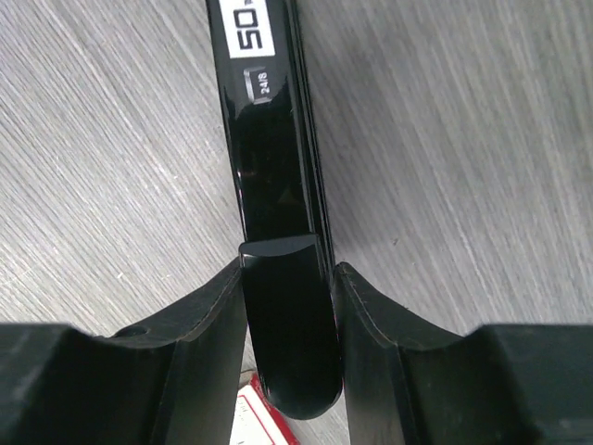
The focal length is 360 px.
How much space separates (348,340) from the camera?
101mm

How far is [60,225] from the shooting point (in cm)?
16.9

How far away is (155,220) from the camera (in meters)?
0.168

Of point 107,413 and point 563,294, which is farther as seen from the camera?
point 563,294

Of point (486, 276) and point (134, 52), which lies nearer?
point (134, 52)

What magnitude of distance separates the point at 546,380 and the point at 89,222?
7.18 inches

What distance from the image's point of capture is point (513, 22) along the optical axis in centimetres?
13.7

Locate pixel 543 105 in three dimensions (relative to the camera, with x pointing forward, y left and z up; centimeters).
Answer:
(14.9, -10.2, 4.8)

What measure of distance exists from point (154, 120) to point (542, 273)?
0.196 m

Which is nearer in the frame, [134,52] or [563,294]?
[134,52]

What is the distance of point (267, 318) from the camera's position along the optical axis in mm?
122

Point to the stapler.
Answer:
(273,139)

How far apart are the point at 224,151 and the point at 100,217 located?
0.221 ft

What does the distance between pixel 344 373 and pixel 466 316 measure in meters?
0.103

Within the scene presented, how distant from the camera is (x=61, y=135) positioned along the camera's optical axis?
0.503ft

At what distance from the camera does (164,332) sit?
72 mm

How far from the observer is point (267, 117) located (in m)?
0.113

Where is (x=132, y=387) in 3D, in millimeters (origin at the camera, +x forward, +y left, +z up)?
(50, 23, -23)
